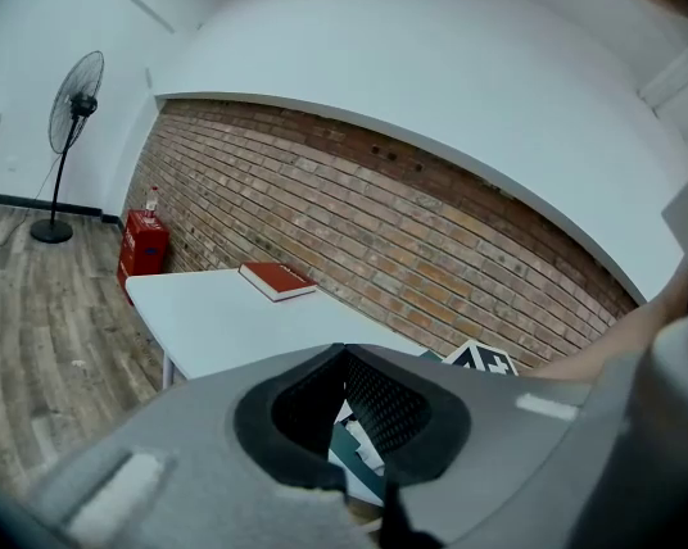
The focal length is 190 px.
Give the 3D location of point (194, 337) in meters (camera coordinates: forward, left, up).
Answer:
(0.272, 0.248, -0.113)

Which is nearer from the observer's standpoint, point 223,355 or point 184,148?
point 223,355

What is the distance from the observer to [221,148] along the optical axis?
880 mm

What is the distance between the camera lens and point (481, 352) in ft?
0.604

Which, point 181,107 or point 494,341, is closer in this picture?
point 494,341

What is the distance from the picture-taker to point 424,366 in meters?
0.078

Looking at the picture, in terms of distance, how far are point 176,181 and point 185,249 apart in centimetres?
52.5

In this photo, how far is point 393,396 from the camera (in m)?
0.069

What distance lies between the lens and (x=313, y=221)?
781 millimetres

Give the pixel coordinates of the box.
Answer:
(356, 448)

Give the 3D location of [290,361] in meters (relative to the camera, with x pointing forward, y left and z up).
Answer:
(0.084, 0.024, -0.040)

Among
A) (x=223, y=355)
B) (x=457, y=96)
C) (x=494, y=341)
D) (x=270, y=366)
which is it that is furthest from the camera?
(x=494, y=341)

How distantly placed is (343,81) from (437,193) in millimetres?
594

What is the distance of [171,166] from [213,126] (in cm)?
49.2

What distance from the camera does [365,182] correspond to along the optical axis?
2.360ft

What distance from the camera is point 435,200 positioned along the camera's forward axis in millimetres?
665

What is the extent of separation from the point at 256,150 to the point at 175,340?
96.4cm

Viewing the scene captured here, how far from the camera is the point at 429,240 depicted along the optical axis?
0.685 m
